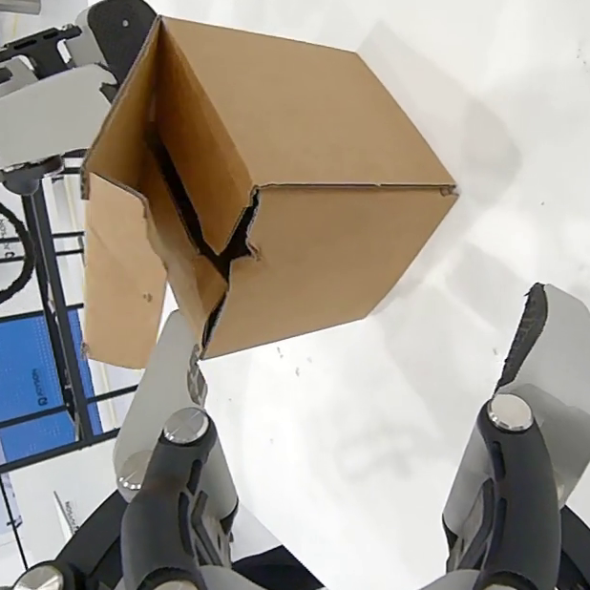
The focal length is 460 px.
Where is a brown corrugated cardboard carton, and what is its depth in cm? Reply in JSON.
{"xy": [260, 173], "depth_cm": 11.6}
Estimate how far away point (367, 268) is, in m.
0.171
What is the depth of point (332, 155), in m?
0.133
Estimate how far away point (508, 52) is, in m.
0.137
